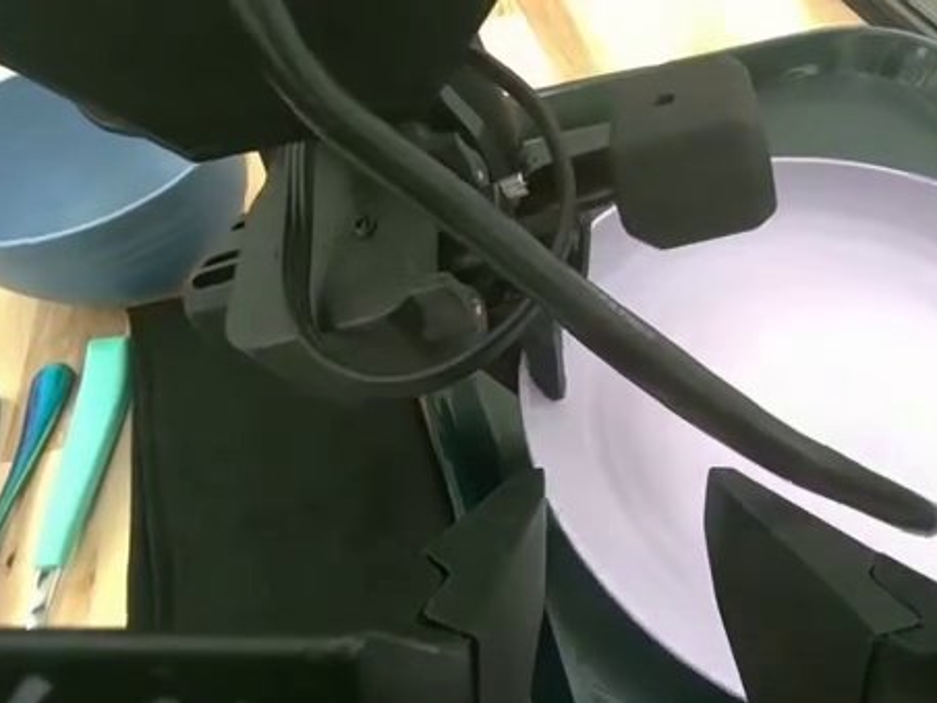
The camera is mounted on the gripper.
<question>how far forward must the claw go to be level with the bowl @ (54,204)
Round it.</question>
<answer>around 27 cm</answer>
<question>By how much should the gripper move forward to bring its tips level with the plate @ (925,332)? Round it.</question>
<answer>around 20 cm</answer>
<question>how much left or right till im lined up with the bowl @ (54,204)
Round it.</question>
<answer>28 cm to the left</answer>
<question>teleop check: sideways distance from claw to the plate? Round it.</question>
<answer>15 cm to the right</answer>
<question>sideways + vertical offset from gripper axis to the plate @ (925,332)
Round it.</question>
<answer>15 cm to the right; 3 cm down</answer>
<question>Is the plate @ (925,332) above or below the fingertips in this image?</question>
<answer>above</answer>
